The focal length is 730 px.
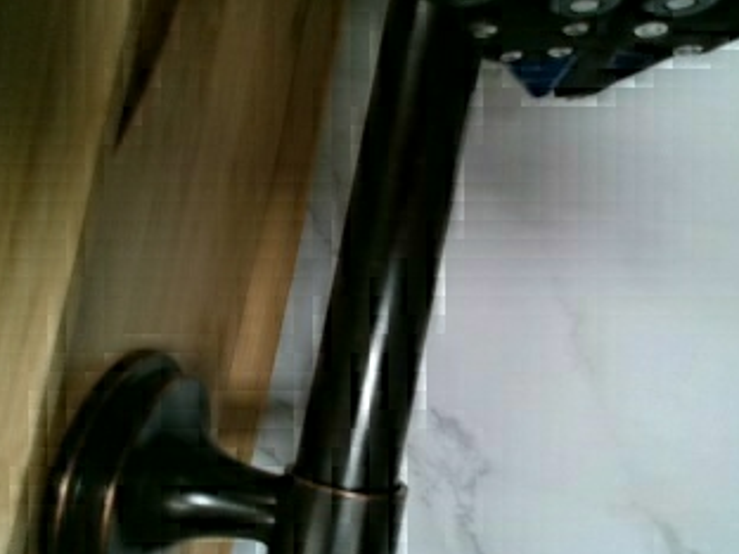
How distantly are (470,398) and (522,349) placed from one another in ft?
0.073

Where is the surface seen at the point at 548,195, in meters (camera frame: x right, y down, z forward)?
(0.055, -0.025, 0.222)

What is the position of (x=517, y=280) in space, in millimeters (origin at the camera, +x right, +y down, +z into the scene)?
(46, 1, 223)

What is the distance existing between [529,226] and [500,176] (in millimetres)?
18

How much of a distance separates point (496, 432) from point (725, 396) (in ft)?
0.226

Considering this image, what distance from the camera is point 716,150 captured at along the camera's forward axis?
0.214 meters

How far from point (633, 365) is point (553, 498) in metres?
0.047

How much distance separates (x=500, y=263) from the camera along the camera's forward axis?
224mm

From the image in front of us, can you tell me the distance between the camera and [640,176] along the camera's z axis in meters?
0.217

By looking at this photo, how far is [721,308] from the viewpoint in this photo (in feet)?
0.700

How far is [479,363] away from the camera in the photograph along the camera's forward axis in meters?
0.224

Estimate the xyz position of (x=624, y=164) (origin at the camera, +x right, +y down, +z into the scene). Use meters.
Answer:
(0.077, -0.034, 0.218)

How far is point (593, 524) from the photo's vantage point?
0.219 m

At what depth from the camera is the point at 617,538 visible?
217 millimetres

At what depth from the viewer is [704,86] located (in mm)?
215

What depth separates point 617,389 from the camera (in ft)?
0.716

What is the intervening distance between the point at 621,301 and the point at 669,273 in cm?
1.6
